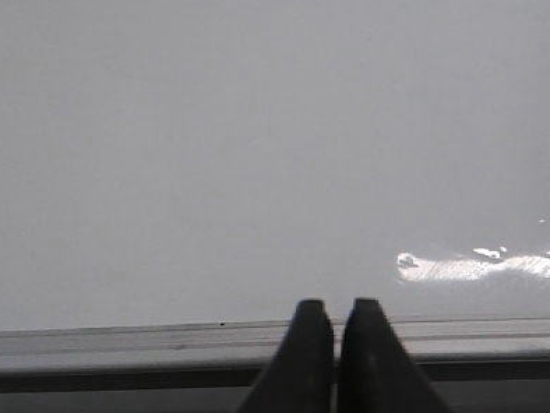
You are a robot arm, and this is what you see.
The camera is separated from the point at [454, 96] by 34cm.
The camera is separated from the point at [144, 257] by 34cm.
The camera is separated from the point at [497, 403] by 34cm.
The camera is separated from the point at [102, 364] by 33cm.
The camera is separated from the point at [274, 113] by 35cm.
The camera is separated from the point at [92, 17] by 36cm.
